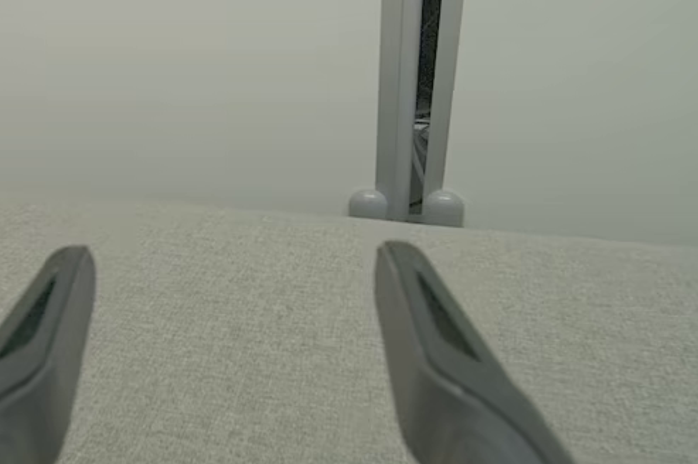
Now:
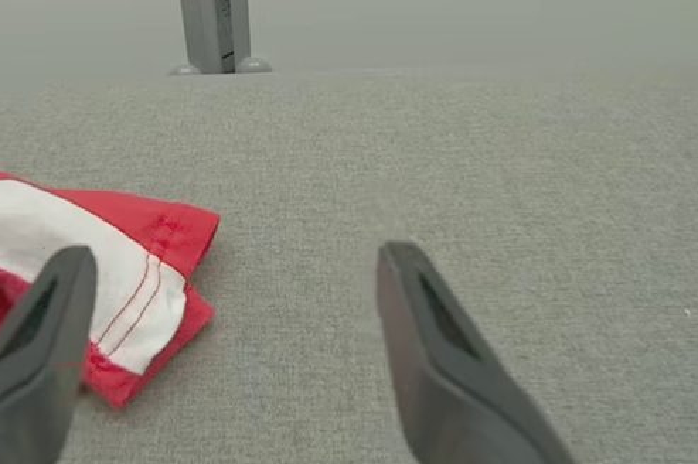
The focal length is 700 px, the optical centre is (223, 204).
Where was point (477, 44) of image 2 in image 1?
out of view
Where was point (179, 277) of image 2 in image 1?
out of view
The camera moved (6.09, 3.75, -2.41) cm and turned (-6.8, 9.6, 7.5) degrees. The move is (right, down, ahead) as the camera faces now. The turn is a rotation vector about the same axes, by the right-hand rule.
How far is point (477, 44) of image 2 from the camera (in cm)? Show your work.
In image 1: out of view, so can't triangulate
Estimated depth ~ 70.0 cm
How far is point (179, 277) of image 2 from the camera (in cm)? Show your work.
In image 1: out of view, so can't triangulate
Estimated depth ~ 23.0 cm
